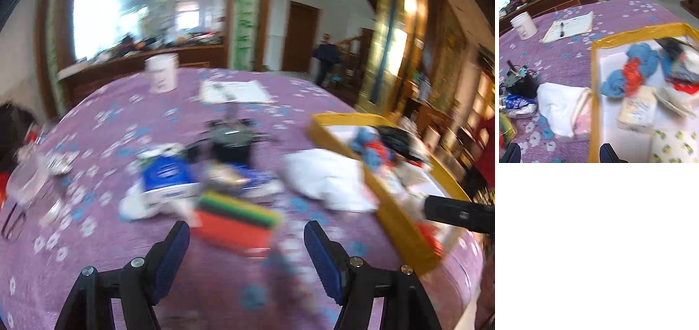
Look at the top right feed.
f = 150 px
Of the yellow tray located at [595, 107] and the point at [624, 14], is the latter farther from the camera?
yes
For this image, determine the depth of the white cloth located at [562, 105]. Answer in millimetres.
About 195 mm.
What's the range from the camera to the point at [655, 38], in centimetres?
About 30.9 cm.
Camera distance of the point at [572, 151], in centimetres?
The point at [572, 151] sits about 18.7 cm away.
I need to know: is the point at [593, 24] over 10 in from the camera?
yes
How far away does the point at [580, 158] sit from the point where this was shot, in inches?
Its depth is about 7.0 in.
